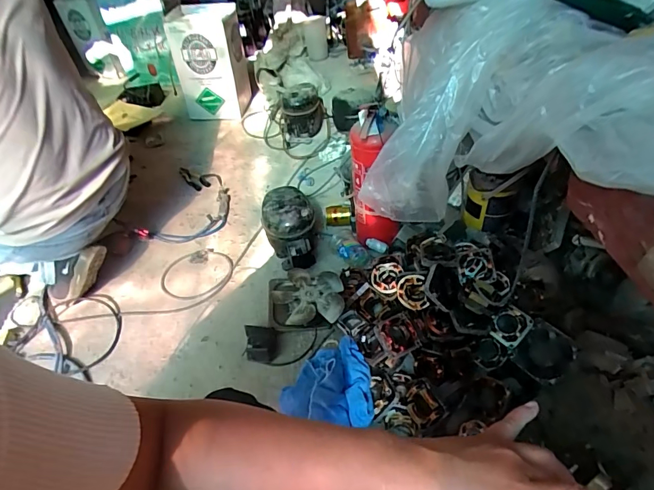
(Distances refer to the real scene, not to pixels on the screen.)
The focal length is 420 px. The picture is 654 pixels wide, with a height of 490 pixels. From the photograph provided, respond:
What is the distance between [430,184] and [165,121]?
4.947 ft

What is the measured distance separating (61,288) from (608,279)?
4.514ft

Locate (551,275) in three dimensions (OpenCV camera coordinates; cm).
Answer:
(54.2, 7.3, 102.0)

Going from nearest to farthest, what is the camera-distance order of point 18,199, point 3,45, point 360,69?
point 3,45 < point 18,199 < point 360,69

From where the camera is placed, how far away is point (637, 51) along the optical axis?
37.9 centimetres

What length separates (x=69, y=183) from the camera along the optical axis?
36.81 inches

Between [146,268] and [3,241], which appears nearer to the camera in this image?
[3,241]

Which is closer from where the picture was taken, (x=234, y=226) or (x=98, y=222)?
(x=98, y=222)

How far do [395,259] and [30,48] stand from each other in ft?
2.925

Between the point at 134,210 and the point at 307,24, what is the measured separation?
51.21 inches

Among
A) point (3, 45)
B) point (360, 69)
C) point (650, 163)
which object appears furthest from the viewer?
point (360, 69)

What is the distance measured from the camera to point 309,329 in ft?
3.464

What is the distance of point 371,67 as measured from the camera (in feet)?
7.407

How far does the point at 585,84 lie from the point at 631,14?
0.657 ft

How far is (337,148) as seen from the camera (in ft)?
5.292

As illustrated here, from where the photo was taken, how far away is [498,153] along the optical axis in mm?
532

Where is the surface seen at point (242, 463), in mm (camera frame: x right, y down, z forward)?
(-66, 169, 326)

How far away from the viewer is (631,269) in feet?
1.386

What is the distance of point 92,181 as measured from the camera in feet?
3.152

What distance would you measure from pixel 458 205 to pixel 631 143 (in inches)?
38.98

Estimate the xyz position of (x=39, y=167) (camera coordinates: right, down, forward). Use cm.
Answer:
(-60.6, -16.3, 88.7)

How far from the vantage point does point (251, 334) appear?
40.55 inches

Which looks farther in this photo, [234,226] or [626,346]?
[234,226]
